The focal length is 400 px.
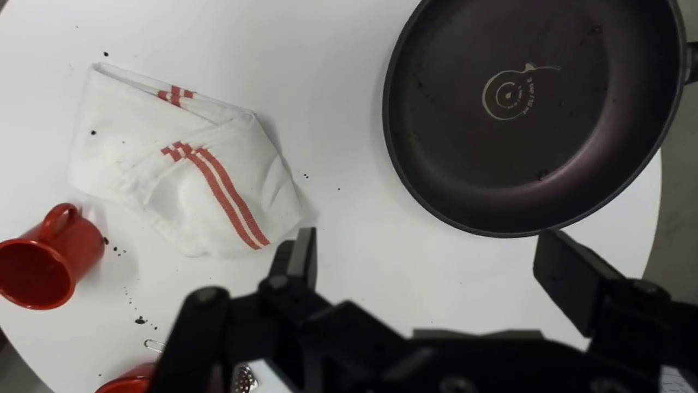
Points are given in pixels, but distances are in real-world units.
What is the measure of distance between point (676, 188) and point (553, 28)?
133.4 centimetres

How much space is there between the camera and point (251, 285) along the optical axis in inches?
21.58

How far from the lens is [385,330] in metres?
0.090

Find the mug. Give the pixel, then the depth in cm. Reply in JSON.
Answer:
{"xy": [66, 250], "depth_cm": 44.2}

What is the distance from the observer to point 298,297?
108mm

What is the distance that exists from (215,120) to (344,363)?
40.2 cm

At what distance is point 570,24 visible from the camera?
43.6 centimetres

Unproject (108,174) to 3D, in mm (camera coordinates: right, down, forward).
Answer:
(-273, -26, 453)

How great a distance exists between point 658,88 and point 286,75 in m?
0.408

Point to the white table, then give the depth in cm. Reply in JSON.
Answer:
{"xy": [338, 66], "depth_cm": 44.3}

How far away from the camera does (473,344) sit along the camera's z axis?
0.312ft

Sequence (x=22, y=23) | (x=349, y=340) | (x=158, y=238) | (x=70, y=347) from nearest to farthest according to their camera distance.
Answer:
1. (x=349, y=340)
2. (x=22, y=23)
3. (x=158, y=238)
4. (x=70, y=347)

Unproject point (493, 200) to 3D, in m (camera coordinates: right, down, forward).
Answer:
(0.181, 0.003, 0.505)

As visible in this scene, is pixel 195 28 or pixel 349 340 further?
pixel 195 28

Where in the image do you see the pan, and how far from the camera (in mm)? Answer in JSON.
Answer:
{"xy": [551, 136], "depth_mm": 483}

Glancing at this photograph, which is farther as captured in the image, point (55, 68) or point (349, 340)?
point (55, 68)

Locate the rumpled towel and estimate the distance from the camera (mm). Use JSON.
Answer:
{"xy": [209, 168], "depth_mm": 438}

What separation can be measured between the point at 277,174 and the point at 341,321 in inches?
15.15

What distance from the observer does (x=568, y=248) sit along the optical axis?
141 millimetres

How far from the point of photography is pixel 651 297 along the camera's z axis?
0.113 m

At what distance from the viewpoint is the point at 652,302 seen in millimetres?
111
